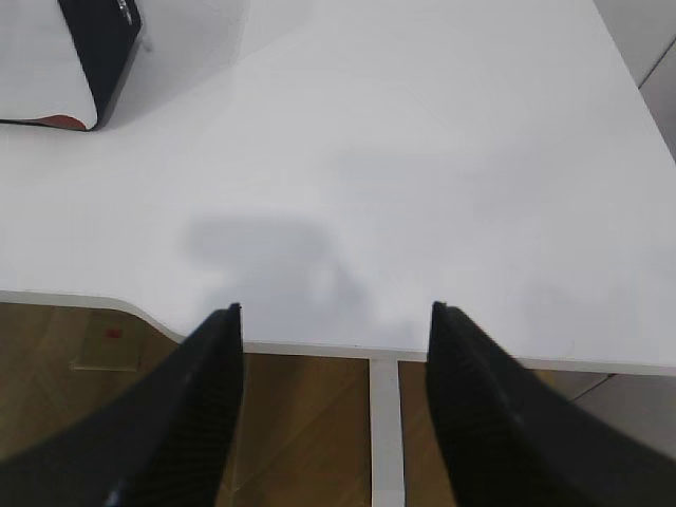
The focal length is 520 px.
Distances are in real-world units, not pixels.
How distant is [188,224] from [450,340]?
0.972 ft

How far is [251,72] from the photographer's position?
18.45 inches

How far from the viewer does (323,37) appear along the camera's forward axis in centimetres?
51.2

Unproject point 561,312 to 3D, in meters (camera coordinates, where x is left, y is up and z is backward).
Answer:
(-0.154, -0.055, -0.364)

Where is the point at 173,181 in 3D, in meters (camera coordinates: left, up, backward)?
(0.124, 0.039, -0.387)

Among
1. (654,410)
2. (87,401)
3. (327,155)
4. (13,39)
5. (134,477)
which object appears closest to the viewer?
(134,477)

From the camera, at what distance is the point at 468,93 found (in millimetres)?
489

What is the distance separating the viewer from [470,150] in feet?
1.461

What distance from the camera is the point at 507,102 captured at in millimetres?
488

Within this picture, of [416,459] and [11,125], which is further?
[416,459]

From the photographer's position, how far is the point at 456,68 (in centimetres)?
51.0

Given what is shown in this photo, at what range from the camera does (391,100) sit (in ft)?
1.541

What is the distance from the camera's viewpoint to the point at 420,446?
115.3cm

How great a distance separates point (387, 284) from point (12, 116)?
0.966 ft

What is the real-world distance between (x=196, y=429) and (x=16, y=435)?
118.8 centimetres

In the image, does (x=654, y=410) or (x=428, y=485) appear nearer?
(x=654, y=410)

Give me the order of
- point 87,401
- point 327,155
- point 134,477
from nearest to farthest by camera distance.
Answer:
point 134,477, point 327,155, point 87,401

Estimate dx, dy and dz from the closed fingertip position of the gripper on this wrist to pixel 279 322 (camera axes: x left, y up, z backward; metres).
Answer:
(0.038, -0.032, -0.213)

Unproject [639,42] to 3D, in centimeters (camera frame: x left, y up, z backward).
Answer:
(-34.1, 21.8, -59.6)

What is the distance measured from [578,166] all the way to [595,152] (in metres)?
0.029

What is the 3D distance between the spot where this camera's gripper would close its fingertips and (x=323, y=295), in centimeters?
22.8

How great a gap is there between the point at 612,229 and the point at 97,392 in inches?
41.54

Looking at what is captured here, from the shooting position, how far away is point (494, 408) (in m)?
0.080

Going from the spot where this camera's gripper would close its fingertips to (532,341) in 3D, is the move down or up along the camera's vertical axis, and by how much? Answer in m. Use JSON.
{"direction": "down", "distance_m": 0.047}

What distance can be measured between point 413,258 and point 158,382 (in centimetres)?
30.0

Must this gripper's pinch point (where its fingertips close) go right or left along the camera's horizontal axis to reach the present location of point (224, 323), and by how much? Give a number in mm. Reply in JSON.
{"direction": "left", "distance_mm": 23}

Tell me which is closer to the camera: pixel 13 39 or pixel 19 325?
pixel 13 39
